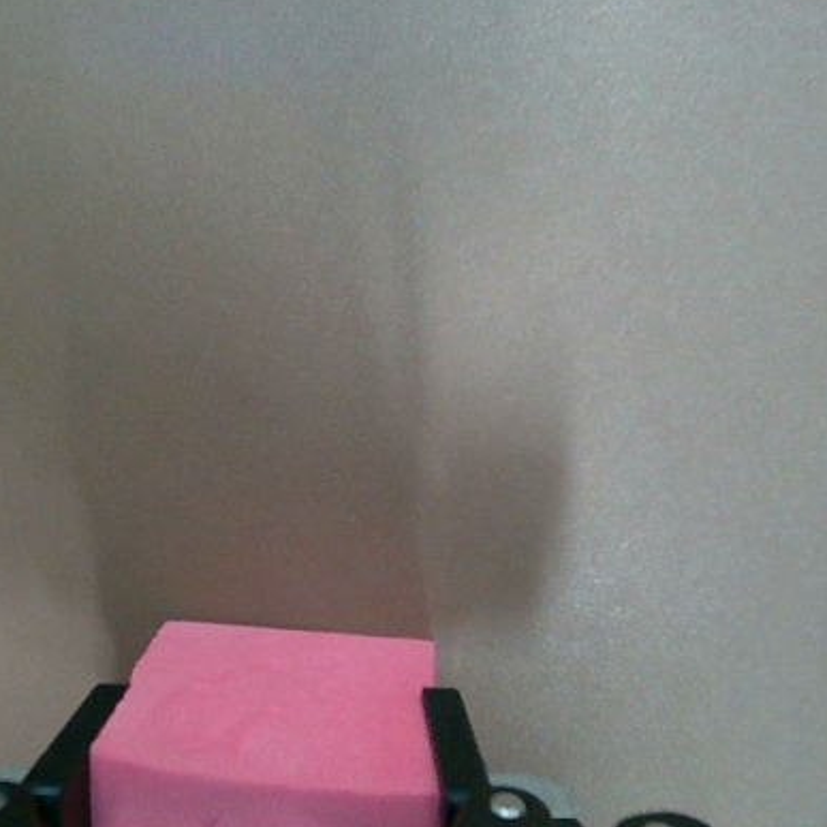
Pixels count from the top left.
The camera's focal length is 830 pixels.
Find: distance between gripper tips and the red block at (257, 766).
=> approx 38 millimetres
